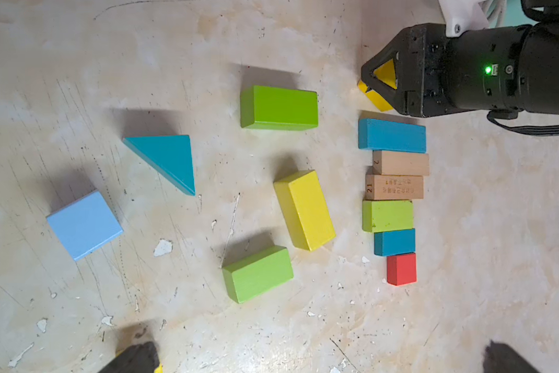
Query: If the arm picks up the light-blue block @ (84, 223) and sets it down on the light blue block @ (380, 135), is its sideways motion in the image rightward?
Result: yes
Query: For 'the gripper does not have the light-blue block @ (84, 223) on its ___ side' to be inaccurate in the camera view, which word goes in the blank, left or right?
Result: left
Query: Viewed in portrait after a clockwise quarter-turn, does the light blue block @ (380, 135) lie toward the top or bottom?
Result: bottom
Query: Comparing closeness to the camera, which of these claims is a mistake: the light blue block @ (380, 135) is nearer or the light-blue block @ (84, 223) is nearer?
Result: the light blue block is nearer
